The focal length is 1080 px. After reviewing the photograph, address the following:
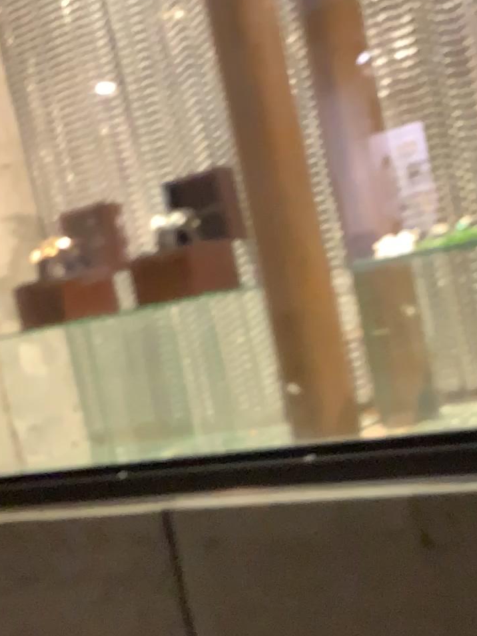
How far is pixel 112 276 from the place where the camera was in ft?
7.67

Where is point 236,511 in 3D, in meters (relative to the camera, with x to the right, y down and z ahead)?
(0.00, 0.30, 1.66)

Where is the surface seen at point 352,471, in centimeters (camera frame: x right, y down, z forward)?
(17, 22, 156)

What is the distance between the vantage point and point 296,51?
1.76 m

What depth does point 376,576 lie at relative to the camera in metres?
1.52

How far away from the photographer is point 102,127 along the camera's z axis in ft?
8.27

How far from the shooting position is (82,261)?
2367 mm

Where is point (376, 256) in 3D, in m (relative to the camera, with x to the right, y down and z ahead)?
(0.24, -0.11, 1.89)

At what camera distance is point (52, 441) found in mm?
2656

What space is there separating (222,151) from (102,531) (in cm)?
89

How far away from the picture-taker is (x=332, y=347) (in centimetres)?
173

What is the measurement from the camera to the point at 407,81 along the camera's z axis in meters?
2.09

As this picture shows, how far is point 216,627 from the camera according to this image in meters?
1.73
